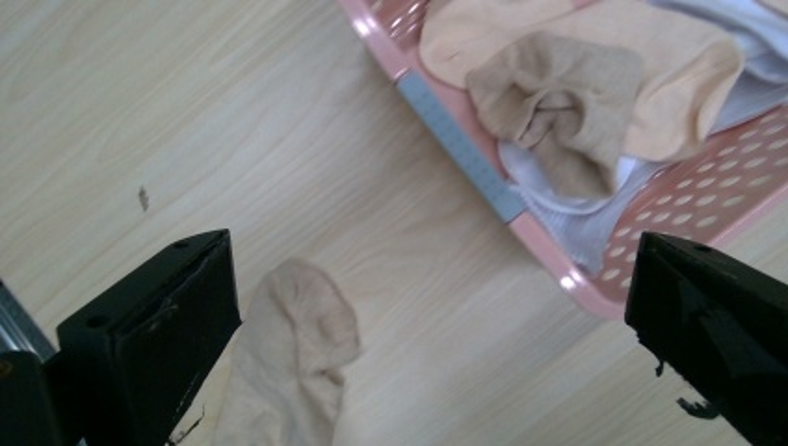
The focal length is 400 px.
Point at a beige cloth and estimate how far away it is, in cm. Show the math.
Pixel: (296, 344)
Opposite edges: (237, 346), (340, 377)
Apparent size = √((340 - 237)² + (377 - 346)²) = 108 px
True size ≈ 7.2 cm
Depth = focal length × true size / apparent size = 400 × 7.2 / 108 = 26.7 cm
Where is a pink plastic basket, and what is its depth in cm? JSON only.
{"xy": [710, 196], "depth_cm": 20.4}
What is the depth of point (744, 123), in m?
0.24
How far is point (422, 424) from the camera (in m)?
0.27
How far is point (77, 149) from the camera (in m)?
0.27
